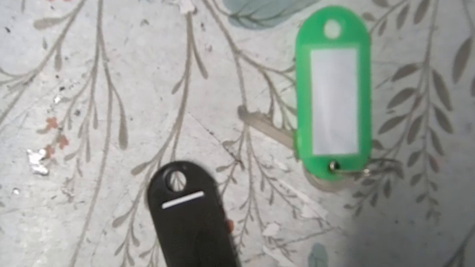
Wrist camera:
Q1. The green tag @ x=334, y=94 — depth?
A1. about 9.2 centimetres

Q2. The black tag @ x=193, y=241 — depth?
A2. about 9.9 centimetres

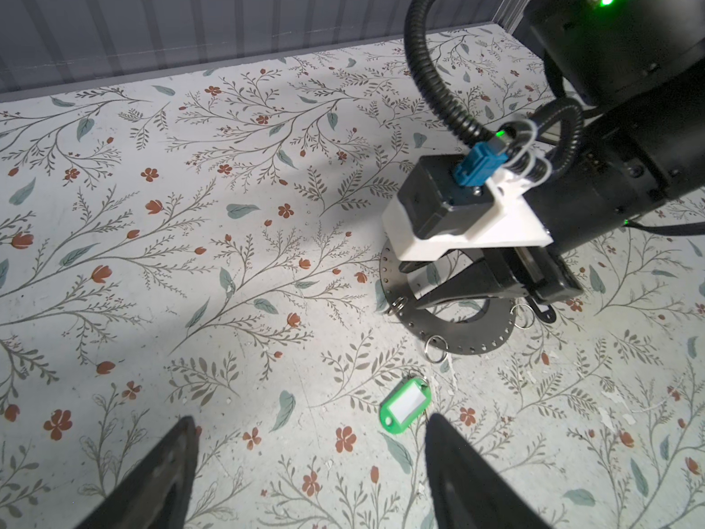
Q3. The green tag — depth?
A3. about 24.1 centimetres

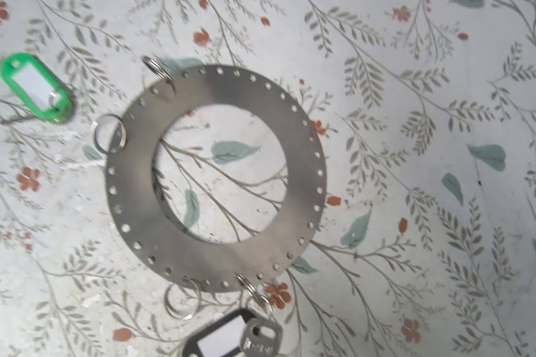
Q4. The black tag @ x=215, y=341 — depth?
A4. about 19.1 centimetres

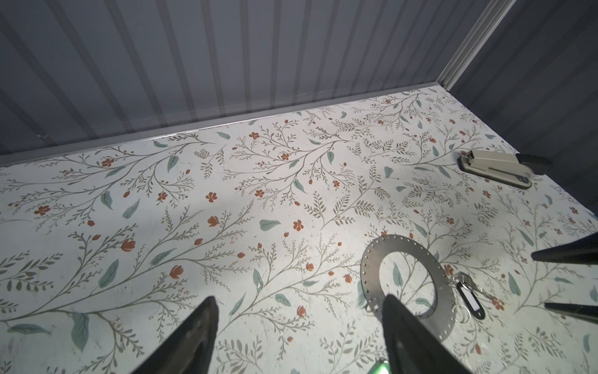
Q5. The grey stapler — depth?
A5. about 43.5 centimetres

